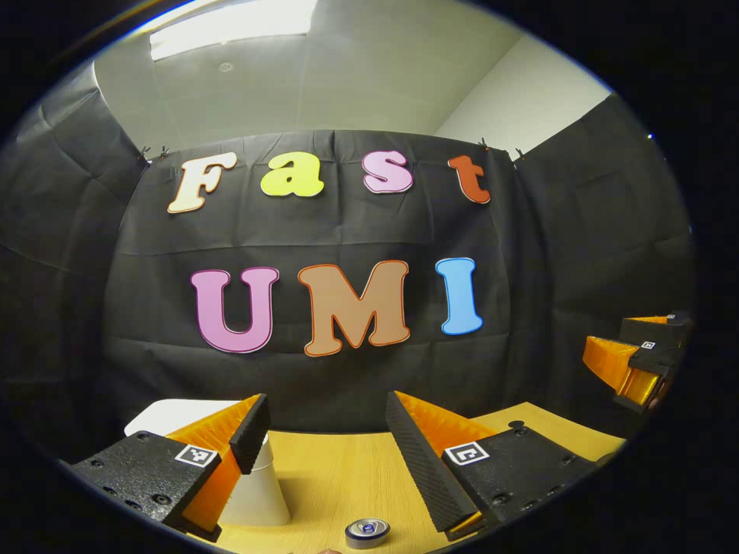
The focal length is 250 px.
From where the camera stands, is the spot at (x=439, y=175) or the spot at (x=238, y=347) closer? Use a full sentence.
When the spot at (x=439, y=175) and the spot at (x=238, y=347) are compared by distance to the camera, the closer is the spot at (x=238, y=347).
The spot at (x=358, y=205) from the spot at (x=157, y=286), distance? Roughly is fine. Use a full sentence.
The spot at (x=157, y=286) lies at a distance from the spot at (x=358, y=205) of about 761 millimeters.
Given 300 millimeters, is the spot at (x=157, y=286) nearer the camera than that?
no
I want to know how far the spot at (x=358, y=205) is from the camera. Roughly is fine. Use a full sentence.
The spot at (x=358, y=205) appears at a camera distance of 772 millimeters.
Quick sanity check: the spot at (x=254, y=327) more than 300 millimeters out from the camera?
yes
